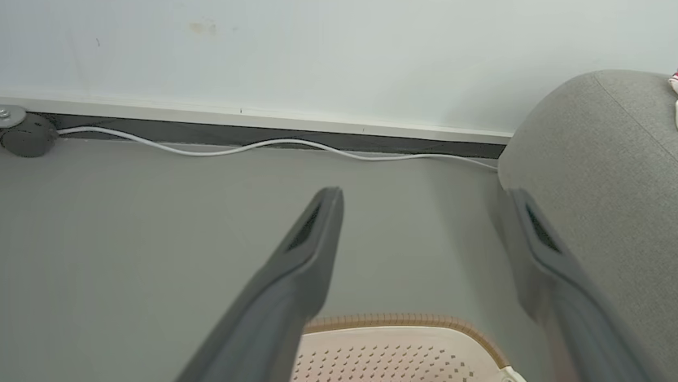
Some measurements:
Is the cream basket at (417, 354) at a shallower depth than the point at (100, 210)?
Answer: yes
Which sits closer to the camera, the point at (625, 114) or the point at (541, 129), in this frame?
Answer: Of the point at (625, 114) and the point at (541, 129), the camera is closer to the point at (625, 114).
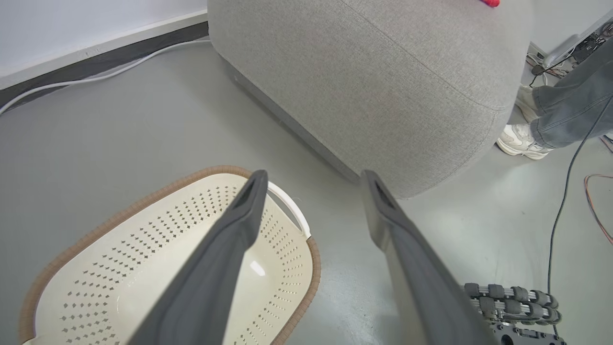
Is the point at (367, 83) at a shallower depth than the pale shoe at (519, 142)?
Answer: yes
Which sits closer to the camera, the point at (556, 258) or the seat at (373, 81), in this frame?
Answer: Of the point at (556, 258) and the seat at (373, 81), the camera is closer to the seat at (373, 81).
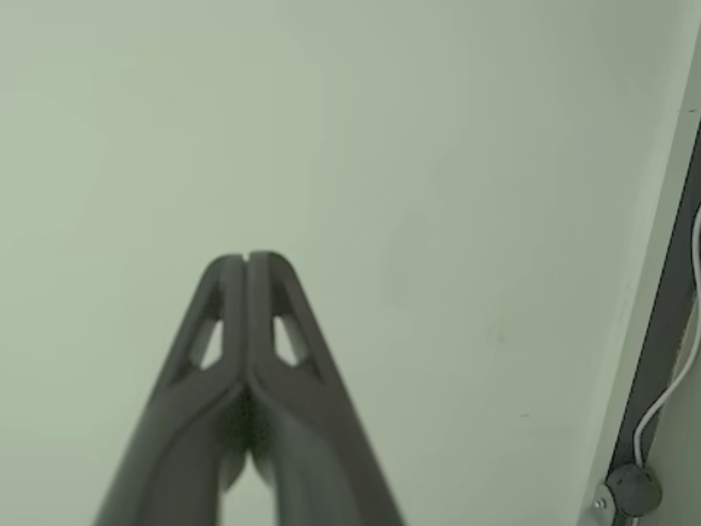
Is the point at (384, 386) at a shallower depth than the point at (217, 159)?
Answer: no
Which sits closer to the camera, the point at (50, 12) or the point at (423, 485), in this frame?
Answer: Of the point at (50, 12) and the point at (423, 485), the camera is closer to the point at (50, 12).
